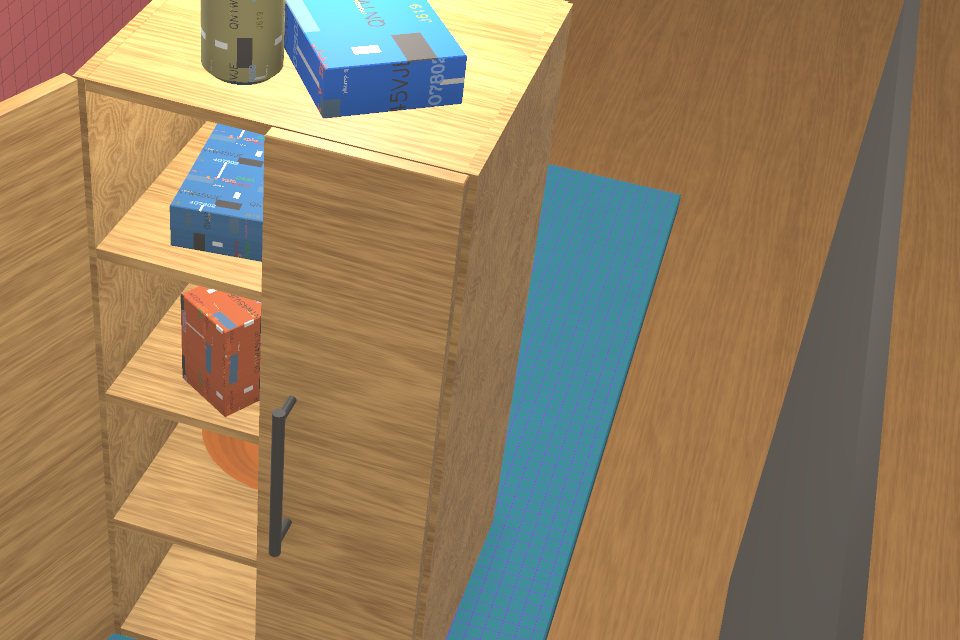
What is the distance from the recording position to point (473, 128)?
116.6cm

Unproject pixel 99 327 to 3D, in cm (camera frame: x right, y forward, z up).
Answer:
(-32.6, 131.4, -0.6)

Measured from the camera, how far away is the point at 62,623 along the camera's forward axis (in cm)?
147.3

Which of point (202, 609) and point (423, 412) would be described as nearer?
point (423, 412)

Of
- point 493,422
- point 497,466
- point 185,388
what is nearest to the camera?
point 185,388

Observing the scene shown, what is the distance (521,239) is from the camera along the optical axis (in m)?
1.403

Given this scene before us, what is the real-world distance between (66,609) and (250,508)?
19.8cm

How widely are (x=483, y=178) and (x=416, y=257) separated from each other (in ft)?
0.258

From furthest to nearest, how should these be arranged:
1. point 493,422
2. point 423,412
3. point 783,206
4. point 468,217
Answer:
point 783,206 → point 493,422 → point 423,412 → point 468,217

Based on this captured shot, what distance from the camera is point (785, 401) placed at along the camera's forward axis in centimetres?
245.4

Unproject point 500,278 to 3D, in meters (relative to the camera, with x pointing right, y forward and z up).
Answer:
(0.018, 1.341, 0.036)

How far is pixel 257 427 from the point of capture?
4.417ft

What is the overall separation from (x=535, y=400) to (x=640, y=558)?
37.93 inches

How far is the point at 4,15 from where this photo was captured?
5.851 ft

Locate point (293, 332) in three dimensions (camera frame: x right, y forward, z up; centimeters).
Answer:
(-15.0, 123.5, -1.0)

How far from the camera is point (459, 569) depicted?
1569 mm

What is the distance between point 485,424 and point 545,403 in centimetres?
43.4

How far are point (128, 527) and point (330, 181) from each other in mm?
495

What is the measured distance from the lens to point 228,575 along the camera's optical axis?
162.7cm

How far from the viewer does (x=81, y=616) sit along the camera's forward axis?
4.908 ft

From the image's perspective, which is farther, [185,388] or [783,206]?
[783,206]

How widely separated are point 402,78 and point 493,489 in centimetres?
63.9

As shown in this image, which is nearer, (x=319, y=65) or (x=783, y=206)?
(x=319, y=65)
